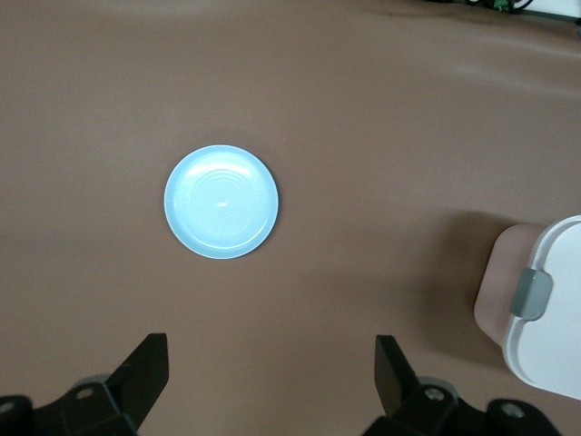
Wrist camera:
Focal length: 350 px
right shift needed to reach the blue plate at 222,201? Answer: no
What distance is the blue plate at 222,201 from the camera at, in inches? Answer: 23.0 inches
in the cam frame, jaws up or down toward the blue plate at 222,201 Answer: up
